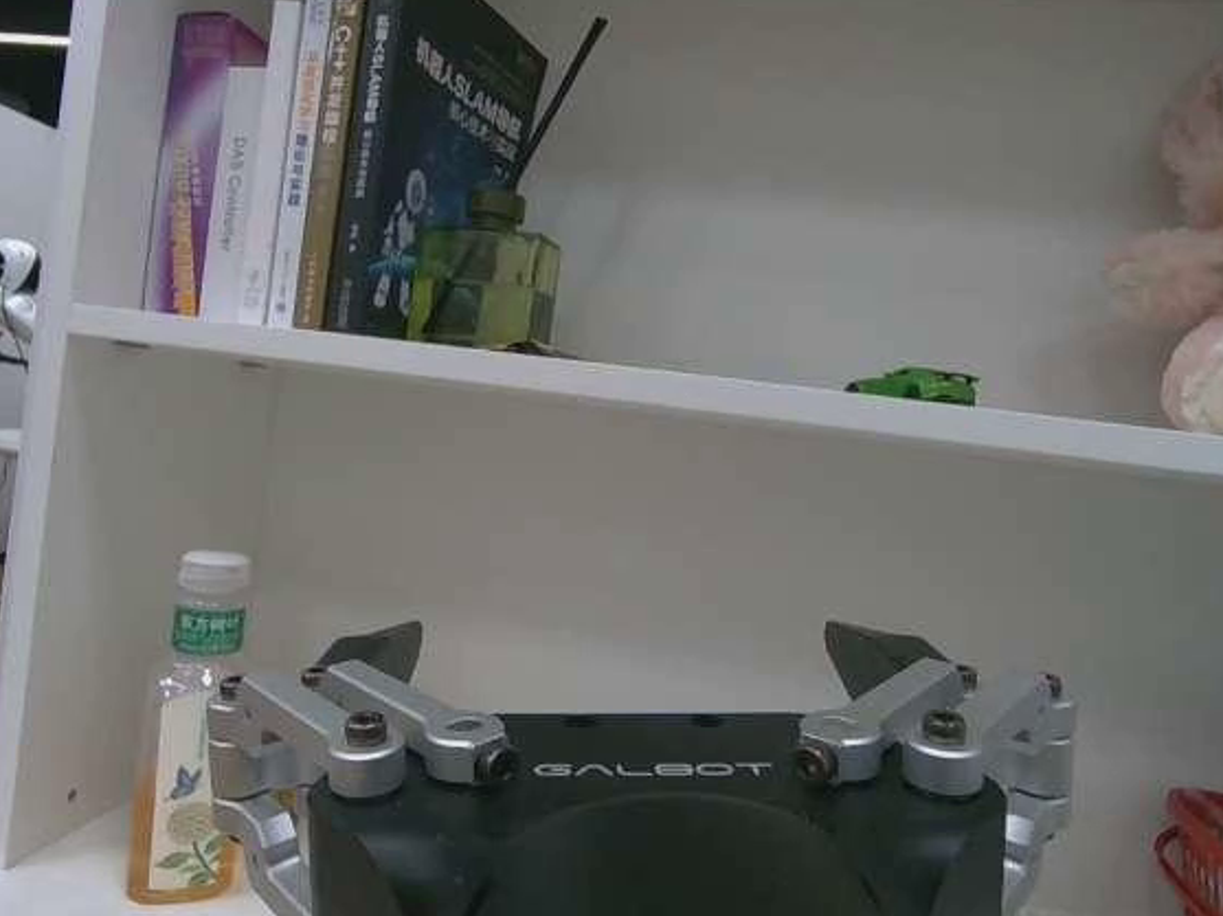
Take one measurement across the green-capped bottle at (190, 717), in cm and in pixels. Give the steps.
True size ≈ 20.6 cm
Endpoints: (178, 902), (201, 551)
Size in the image = √((201 − 178)² + (902 − 551)²) = 352 px
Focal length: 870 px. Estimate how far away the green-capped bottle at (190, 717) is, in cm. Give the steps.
Distance from the camera = focal length × true size ÷ size in the image = 870 × 20.6 ÷ 352 = 50.9 cm
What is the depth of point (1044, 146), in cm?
62.8
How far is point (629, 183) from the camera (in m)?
0.69
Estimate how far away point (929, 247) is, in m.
0.64
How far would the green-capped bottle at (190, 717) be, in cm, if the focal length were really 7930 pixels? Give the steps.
Distance from the camera = focal length × true size ÷ size in the image = 7930 × 20.6 ÷ 352 = 464.1 cm
